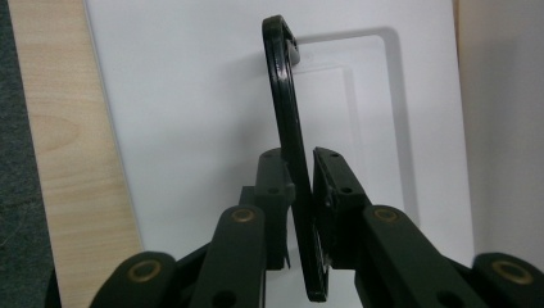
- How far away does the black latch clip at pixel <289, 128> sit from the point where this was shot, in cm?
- 9 centimeters, roughly.
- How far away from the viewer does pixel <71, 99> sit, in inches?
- I'd say 6 inches.
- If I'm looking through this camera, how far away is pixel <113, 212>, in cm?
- Close to 15 centimeters.
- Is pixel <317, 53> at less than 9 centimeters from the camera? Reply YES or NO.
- NO
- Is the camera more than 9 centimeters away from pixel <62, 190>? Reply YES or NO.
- YES
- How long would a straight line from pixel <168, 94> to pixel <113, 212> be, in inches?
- I get 3 inches.
